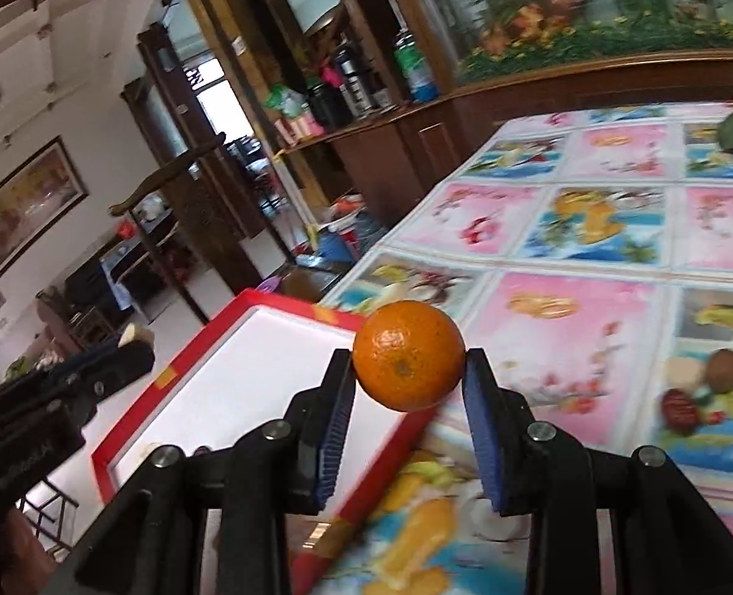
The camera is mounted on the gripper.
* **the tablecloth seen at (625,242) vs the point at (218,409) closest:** the tablecloth seen at (625,242)
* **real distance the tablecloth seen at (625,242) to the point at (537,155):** 23 cm
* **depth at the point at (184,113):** 295 cm
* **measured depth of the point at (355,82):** 157 cm
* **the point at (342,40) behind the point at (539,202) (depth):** 130 cm
